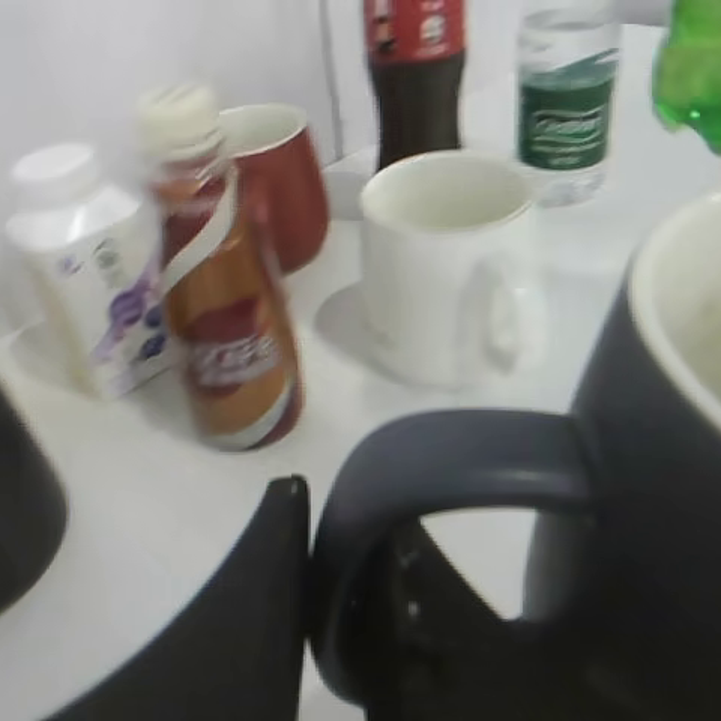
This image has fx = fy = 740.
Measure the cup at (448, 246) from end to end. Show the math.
True size ≈ 11.9 cm
Endpoints: (440, 152), (460, 385)
Size in the image = √((460 − 440)² + (385 − 152)²) = 234 px
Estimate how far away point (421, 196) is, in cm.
38.1
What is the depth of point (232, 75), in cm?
50.3
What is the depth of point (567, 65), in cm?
44.7
